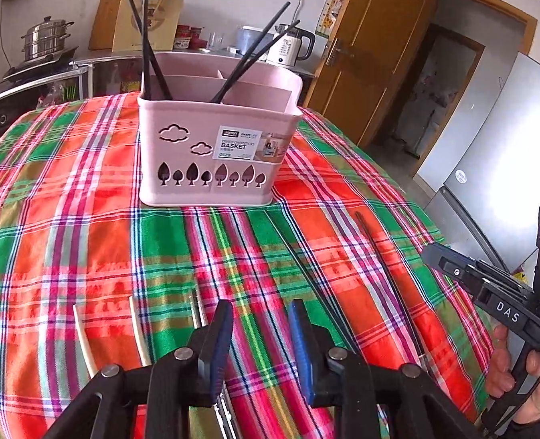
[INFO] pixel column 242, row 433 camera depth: 11.3 cm
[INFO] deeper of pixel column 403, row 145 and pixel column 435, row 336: pixel column 403, row 145
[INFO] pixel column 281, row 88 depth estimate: 24.7 cm
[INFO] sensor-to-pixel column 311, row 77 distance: 119.8 cm
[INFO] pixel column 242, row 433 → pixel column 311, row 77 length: 145.1 cm
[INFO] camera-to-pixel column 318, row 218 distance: 28.2 cm
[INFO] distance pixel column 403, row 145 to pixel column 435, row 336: 380.5 cm
